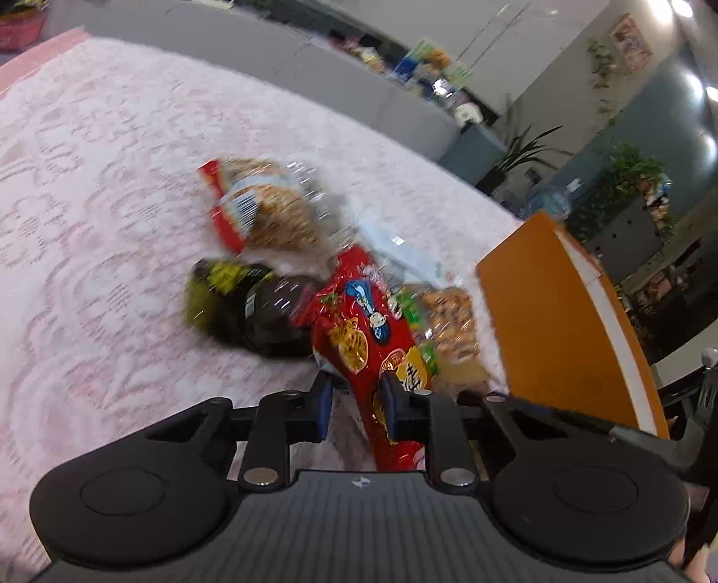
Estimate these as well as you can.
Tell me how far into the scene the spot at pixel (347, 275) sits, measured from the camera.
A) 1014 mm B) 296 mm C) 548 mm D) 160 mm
D)
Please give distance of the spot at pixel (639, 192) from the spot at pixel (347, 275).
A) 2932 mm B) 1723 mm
A)
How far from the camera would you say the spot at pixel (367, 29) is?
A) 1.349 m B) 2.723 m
A)
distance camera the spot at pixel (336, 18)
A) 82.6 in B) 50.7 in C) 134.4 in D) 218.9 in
B)
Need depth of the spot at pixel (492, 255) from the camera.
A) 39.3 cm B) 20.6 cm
A)
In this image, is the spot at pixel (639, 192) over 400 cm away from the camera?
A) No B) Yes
A)
